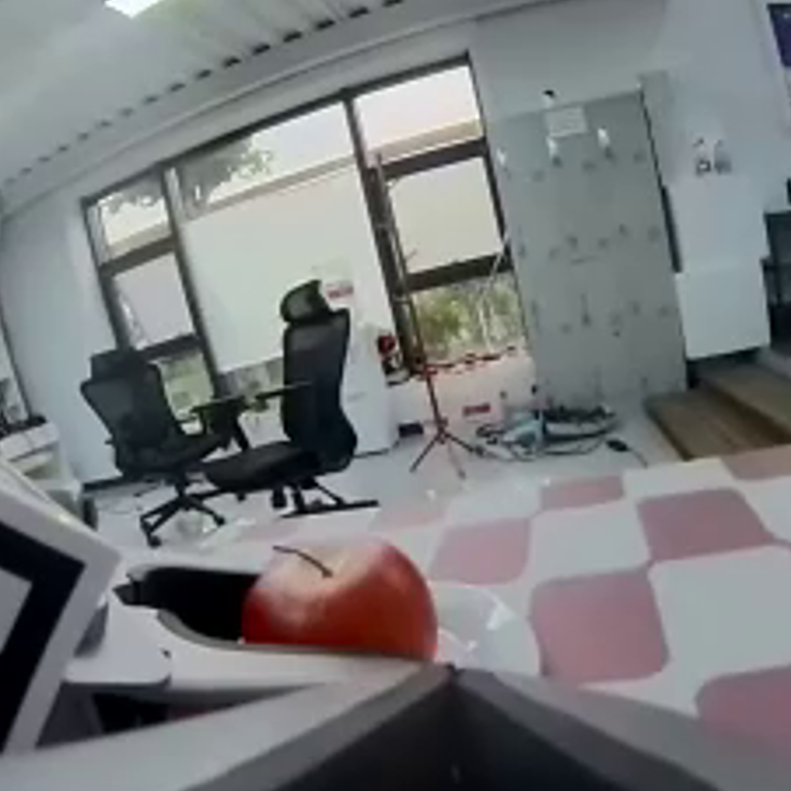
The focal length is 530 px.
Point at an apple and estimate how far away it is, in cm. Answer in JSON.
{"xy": [358, 596], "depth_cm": 18.3}
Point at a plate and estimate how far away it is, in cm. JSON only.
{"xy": [481, 635], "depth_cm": 24.6}
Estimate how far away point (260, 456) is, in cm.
219.1
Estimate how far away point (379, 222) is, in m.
3.48
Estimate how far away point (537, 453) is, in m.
2.67
